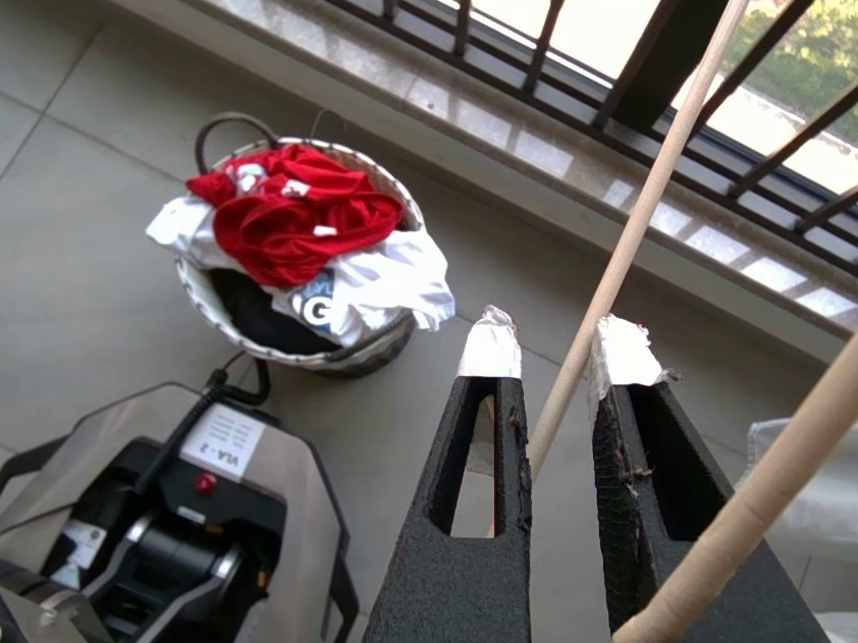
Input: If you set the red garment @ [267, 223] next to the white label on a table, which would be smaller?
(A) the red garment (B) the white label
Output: (B) the white label
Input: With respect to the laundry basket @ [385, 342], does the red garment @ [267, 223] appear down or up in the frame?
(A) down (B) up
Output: (B) up
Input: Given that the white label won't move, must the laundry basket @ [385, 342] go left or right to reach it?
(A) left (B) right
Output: (A) left
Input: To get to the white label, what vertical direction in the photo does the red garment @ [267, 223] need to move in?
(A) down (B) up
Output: (A) down
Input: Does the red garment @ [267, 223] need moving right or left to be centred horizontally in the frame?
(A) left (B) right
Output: (B) right
